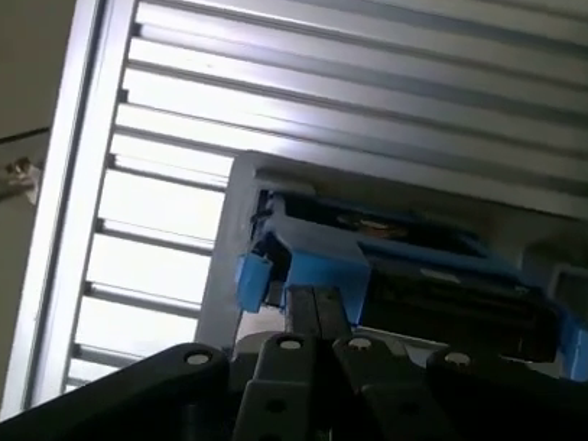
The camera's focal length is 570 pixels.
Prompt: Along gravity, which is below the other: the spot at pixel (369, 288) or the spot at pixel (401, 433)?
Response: The spot at pixel (369, 288)

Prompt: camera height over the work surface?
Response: Approximately 33.4 centimetres

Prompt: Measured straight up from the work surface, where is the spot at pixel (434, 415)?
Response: Approximately 24.9 centimetres

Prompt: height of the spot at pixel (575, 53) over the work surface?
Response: Approximately 0.0 centimetres

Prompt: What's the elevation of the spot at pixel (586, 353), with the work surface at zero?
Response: Approximately 15.9 centimetres

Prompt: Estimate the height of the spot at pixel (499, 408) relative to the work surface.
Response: Approximately 23.7 centimetres

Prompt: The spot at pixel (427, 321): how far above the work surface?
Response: Approximately 15.1 centimetres

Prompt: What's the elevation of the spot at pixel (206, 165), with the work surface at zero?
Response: Approximately 0.0 centimetres

